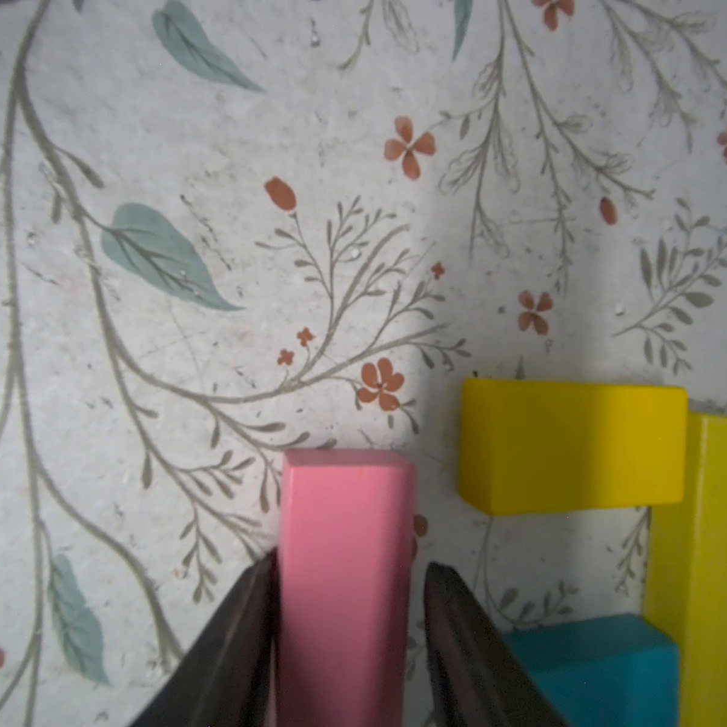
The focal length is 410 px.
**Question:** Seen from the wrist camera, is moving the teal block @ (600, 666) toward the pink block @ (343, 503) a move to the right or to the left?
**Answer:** left

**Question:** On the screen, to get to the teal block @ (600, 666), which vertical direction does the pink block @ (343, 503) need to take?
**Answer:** down

